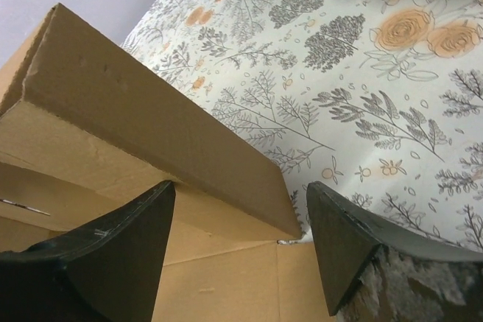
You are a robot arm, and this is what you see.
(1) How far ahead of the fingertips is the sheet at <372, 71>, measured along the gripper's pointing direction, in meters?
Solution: 0.120
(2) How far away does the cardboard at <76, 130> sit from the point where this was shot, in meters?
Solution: 0.116
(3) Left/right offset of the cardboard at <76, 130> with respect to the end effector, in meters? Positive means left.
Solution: +0.059
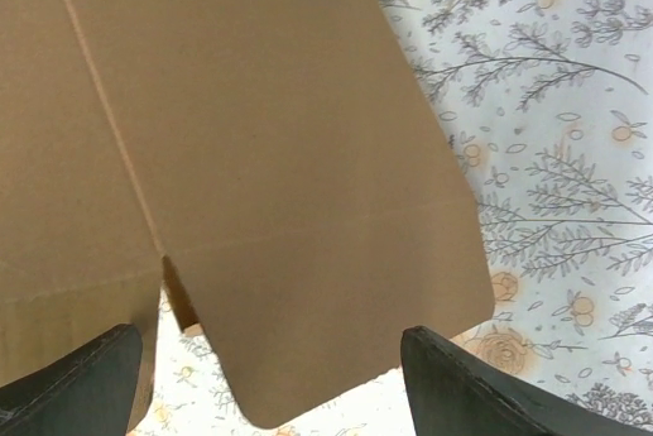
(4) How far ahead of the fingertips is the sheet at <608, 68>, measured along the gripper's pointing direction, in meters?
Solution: 0.197
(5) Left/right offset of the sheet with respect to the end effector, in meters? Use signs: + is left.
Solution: -0.188
